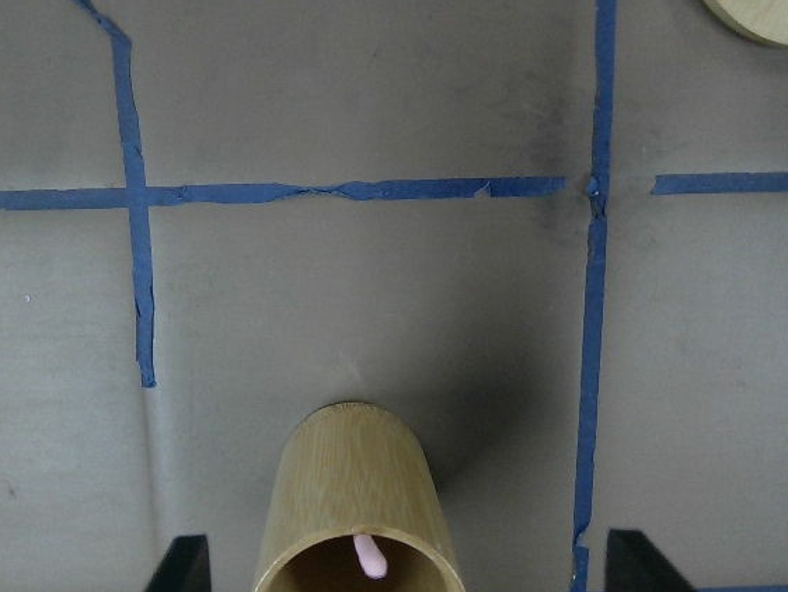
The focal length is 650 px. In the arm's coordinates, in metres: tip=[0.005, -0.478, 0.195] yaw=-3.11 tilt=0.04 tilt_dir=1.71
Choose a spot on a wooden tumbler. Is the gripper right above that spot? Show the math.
Wooden tumbler: at (355, 477)
Going straight down, the gripper lands at: (378, 374)
Gap right in the picture: about -0.013 m
Gap up in the picture: about -0.023 m
Picture right, in the arm's axes = (cos(yaw), sin(yaw)) = (cos(-3.11), sin(-3.11)) = (-1.000, -0.032)
Picture up, in the arm's axes = (-sin(yaw), cos(yaw)) = (0.032, -1.000)
Move = gap right * picture right + gap up * picture up = -0.013 * (-1.000, -0.032) + (-0.023) * (0.032, -1.000) = (0.012, 0.023) m
New position = tip + move = (0.005, -0.478) + (0.012, 0.023) = (0.017, -0.455) m
Distance to move = sqrt(0.012^2 + 0.023^2) = 0.026 m
Lined up (within 0.02 m)? 0.026 >= 0.02, so no
